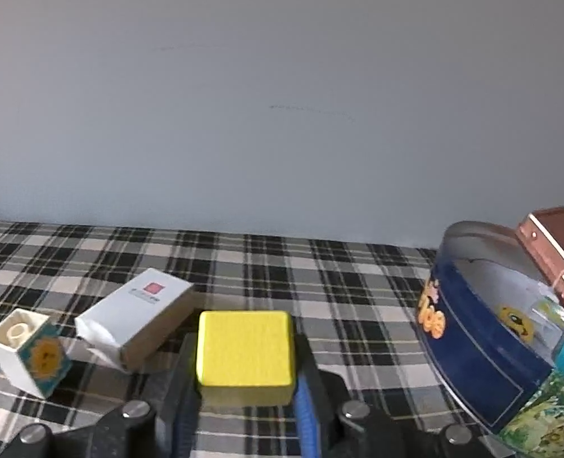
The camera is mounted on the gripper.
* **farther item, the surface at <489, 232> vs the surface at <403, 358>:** surface at <489, 232>
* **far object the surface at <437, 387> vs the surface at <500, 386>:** surface at <437, 387>
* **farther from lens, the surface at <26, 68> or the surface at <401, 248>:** surface at <401, 248>
